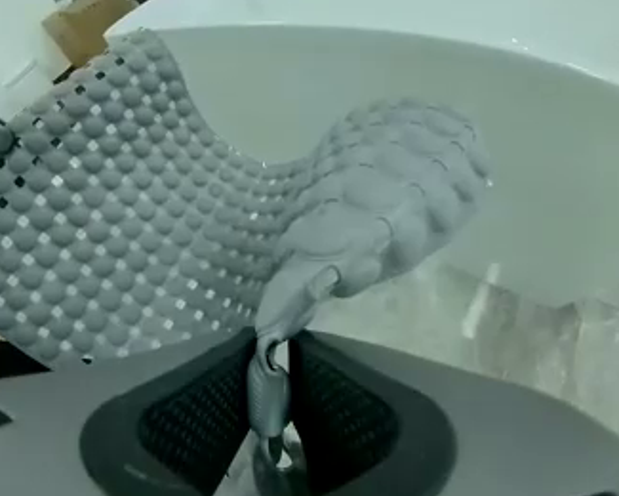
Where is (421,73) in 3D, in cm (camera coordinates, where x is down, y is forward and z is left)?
(-21.3, 31.1, -14.9)

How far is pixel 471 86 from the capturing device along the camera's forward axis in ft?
0.959

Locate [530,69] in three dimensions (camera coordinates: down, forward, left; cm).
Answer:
(-17.7, 23.6, -24.7)

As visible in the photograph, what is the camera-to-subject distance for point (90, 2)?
1355mm

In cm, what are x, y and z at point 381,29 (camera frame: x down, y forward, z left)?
(-26.0, 28.5, -9.7)

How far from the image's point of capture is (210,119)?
694 mm

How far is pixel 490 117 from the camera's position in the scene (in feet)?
1.029

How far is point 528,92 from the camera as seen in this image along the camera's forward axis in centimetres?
25.8

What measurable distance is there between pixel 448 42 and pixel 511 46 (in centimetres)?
7.0

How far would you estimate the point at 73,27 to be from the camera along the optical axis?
140.8 centimetres

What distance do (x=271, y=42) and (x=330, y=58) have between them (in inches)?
4.20

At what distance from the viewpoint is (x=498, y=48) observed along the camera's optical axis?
9.36 inches

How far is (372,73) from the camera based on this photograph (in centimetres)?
34.8

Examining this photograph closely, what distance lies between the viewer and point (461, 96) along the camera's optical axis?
0.310 metres
